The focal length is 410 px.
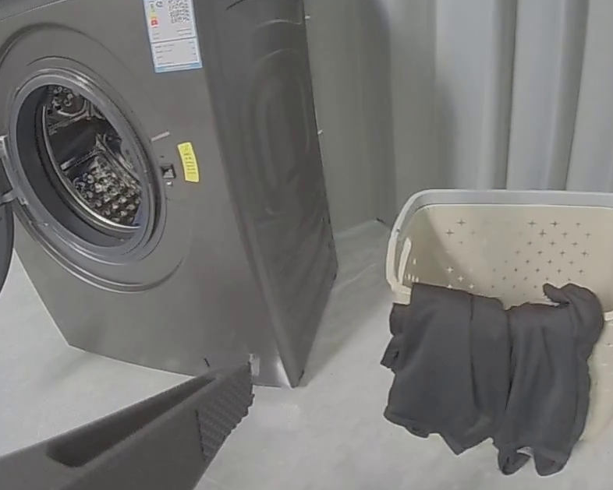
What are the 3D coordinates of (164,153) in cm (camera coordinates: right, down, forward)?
(-19.9, -11.9, 56.2)

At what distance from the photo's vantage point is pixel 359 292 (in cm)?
101.1

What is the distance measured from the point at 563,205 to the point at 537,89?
1.484ft

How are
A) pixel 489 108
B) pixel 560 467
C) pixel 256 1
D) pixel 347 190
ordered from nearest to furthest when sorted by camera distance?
pixel 560 467, pixel 256 1, pixel 489 108, pixel 347 190

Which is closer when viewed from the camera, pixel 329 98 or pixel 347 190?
pixel 329 98

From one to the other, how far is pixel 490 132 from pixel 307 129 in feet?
1.573

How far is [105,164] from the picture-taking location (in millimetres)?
982

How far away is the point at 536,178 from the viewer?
3.176 feet

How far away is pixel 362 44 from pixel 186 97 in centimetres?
61.3

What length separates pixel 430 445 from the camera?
2.121 feet

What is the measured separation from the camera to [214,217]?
1.935ft

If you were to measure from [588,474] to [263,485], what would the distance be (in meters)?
0.518

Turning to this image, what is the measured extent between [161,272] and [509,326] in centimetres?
54.2

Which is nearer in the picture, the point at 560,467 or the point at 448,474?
the point at 560,467

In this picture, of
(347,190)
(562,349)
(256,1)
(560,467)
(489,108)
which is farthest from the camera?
(347,190)

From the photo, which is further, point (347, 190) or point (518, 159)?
point (347, 190)

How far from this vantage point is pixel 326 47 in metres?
0.926

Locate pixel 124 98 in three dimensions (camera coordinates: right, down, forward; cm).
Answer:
(-25.8, -18.8, 53.6)

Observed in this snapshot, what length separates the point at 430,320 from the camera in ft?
1.435

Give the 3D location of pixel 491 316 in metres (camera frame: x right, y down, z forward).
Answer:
(0.198, 0.085, 0.418)

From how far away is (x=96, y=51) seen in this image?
0.504 metres

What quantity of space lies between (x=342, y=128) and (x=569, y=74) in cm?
61.2

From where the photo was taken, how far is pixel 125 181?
980 millimetres
